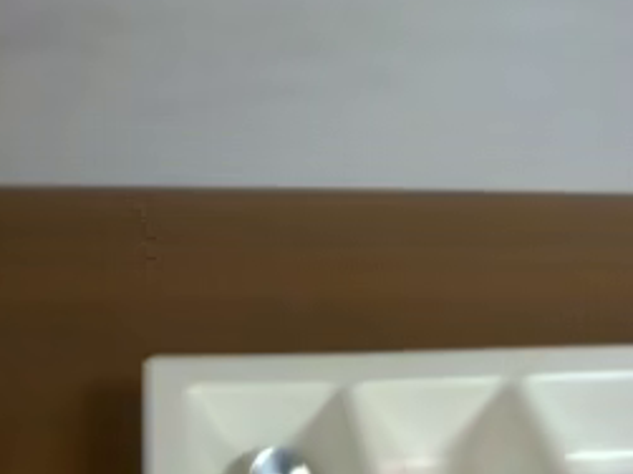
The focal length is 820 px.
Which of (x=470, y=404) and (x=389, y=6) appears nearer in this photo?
(x=470, y=404)

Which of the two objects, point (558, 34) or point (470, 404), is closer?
point (470, 404)

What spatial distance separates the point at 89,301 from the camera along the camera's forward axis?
49.8 centimetres

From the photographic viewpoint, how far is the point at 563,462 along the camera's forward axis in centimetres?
35.5

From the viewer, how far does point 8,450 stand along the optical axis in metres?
0.389

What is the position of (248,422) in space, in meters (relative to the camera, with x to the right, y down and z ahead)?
(-0.033, 0.087, 0.383)

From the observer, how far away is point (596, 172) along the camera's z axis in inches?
26.99

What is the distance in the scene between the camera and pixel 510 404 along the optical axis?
0.394 m

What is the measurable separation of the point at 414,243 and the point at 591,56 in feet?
0.650

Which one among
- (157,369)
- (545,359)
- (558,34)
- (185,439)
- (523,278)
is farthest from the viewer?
(558,34)

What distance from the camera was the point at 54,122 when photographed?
23.29 inches

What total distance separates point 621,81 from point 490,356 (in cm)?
33.1

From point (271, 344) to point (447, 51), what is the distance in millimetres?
270

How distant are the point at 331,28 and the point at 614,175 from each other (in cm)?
26.9

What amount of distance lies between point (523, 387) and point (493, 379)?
0.57 inches

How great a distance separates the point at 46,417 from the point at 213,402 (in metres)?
0.098

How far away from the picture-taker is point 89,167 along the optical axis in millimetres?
613

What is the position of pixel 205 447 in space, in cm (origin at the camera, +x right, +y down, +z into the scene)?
(-5.3, 9.8, 37.9)

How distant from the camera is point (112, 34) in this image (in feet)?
1.865

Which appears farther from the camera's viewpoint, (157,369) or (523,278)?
(523,278)

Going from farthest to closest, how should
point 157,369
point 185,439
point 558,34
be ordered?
point 558,34
point 157,369
point 185,439

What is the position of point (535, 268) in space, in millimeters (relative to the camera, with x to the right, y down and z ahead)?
(150, 22, 583)

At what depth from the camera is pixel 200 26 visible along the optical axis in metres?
0.576
